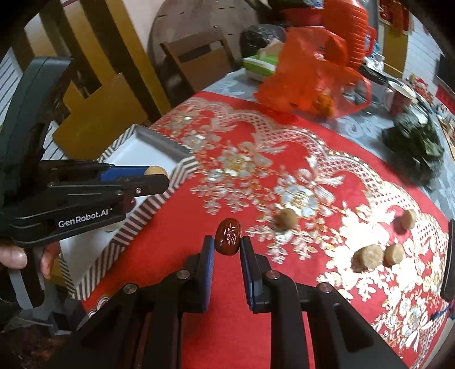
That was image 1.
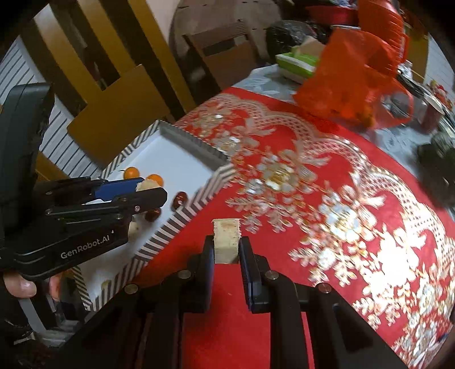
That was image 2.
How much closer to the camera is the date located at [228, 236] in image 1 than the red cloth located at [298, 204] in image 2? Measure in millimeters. 91 millimetres
